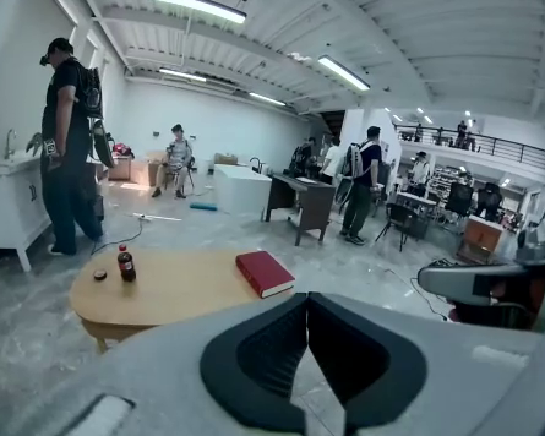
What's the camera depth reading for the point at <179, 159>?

326cm.

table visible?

Yep.

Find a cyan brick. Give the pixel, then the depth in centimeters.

No cyan brick visible.

